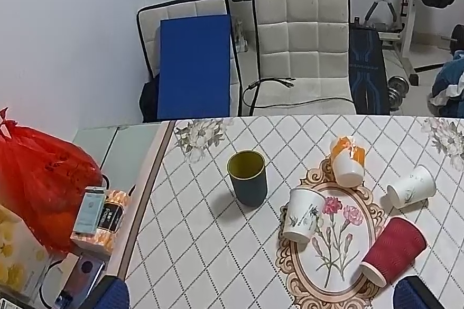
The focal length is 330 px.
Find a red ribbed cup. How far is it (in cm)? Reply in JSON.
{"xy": [393, 251], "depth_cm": 51.1}
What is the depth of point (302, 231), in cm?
57.4
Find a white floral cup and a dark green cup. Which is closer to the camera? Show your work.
White floral cup: at (300, 215), depth ≈ 58.3 cm
Dark green cup: at (248, 177), depth ≈ 64.7 cm
Compare the depths: 58.3 < 64.7
Closer to the camera: white floral cup
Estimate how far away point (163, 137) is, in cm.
82.7
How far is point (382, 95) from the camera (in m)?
1.718
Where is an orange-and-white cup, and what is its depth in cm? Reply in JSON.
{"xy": [348, 161], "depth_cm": 63.8}
